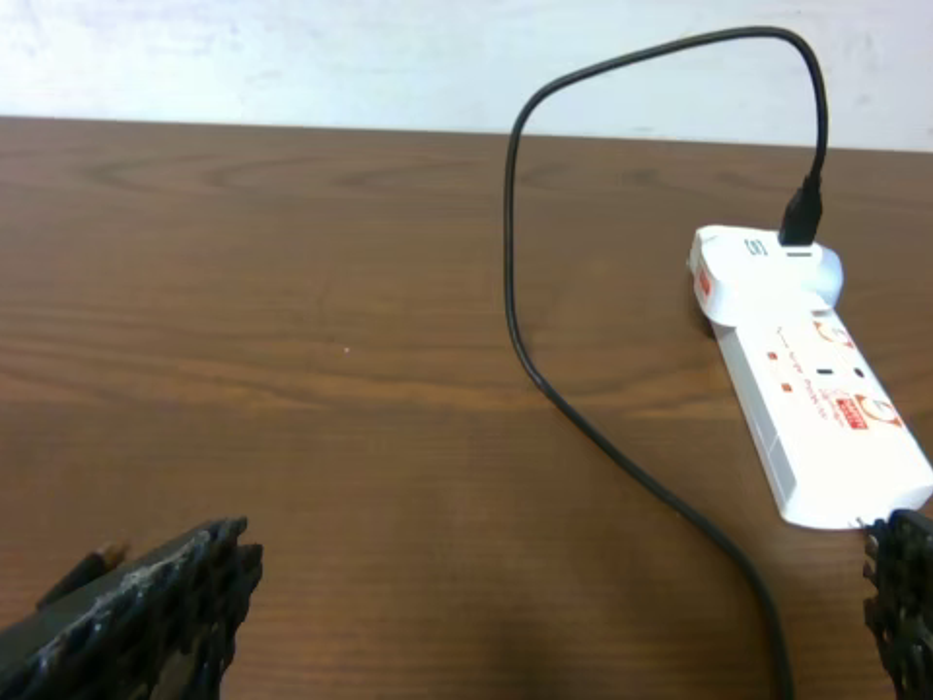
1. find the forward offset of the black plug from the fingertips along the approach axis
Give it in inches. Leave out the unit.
9.2
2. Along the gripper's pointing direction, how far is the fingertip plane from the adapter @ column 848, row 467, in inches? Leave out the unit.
5.0
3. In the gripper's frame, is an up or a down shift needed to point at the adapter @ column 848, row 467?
down
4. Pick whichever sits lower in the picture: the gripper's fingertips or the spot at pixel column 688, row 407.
the gripper's fingertips
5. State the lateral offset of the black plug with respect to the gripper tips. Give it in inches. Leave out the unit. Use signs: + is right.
4.9
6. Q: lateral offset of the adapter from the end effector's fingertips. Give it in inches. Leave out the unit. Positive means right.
4.5
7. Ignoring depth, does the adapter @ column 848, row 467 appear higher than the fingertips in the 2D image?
yes
